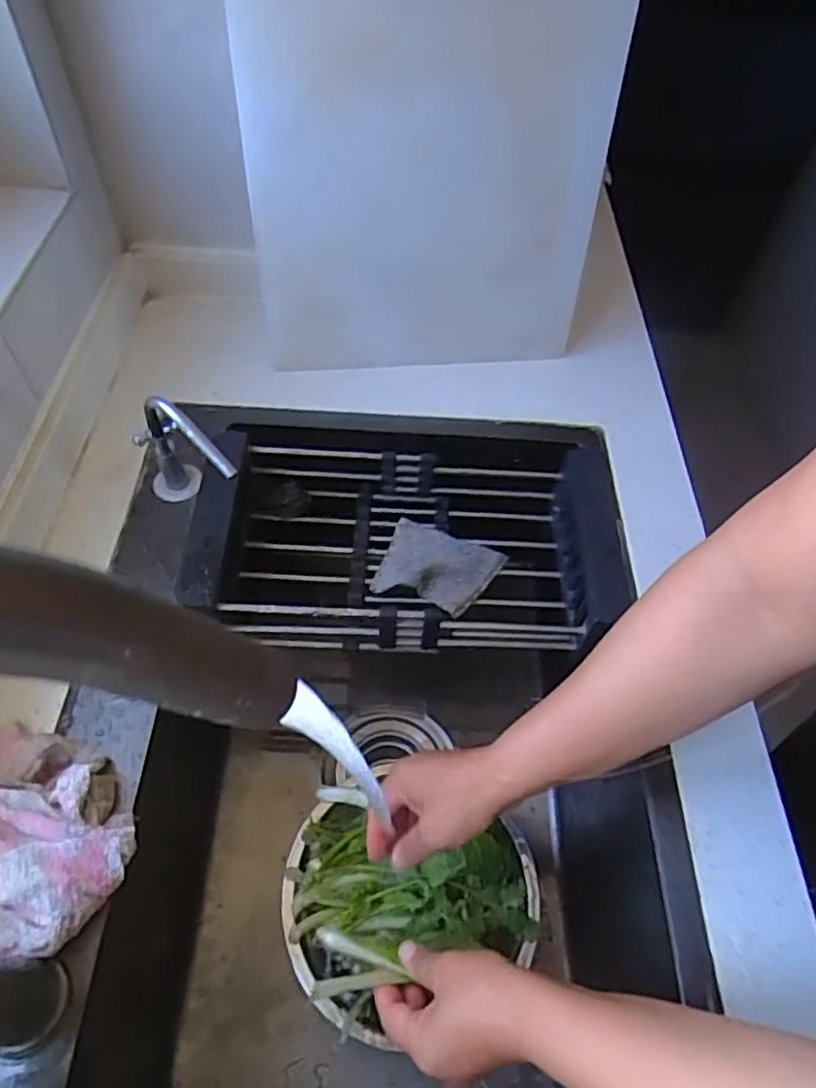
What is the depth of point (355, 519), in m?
0.59
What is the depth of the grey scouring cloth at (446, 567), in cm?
63.6
